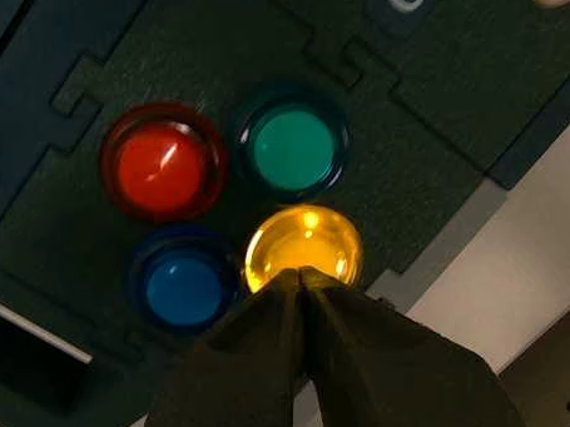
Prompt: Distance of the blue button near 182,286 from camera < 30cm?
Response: Yes.

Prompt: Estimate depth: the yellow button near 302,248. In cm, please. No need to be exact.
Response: Its depth is about 15cm.

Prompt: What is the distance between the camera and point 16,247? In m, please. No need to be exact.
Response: Point 16,247 sits about 0.15m away.

